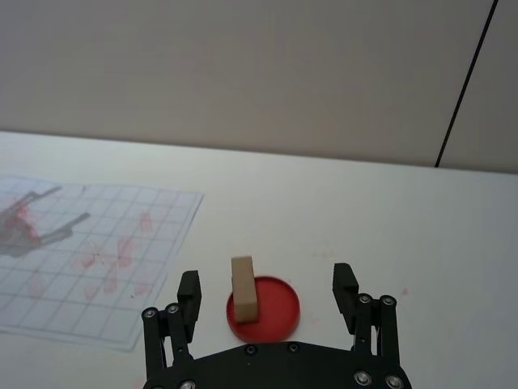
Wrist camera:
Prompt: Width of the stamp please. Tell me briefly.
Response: It's about 1.8 cm across.

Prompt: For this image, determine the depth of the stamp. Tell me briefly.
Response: It's about 26.0 cm away.

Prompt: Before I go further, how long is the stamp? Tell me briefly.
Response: 5.4 cm end to end.

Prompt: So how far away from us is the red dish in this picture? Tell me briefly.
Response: Estimated at 27.6 cm.

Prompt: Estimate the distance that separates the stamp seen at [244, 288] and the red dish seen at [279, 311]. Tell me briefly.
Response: Somewhere around 4.2 cm.

